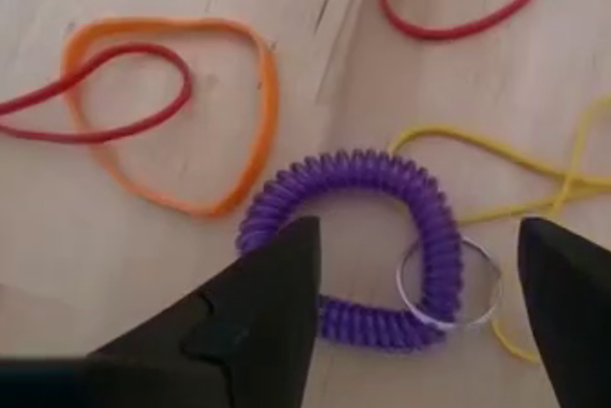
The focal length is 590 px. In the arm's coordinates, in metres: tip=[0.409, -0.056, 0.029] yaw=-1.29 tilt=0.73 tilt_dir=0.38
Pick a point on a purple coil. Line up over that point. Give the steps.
Purple coil: at (362, 325)
Going straight down, the gripper lands at: (425, 273)
Offset right in the image ≈ -0.015 m
Offset up in the image ≈ -0.011 m
Image right, in the arm's axes = (cos(yaw), sin(yaw)) = (cos(-1.29), sin(-1.29)) = (0.277, -0.961)
Image up, in the arm's axes = (-sin(yaw), cos(yaw)) = (0.961, 0.277)
Move = offset right * image right + offset up * image up = -0.015 * (0.277, -0.961) + (-0.011) * (0.961, 0.277) = (-0.015, 0.011) m
Goal = tip + move = (0.409, -0.056) + (-0.015, 0.011) = (0.394, -0.045) m
Length of the move = sqrt((-0.015)^2 + 0.011^2) = 0.019 m
Lined up before moving (within 0.02 m)? 0.019 < 0.02, so yes
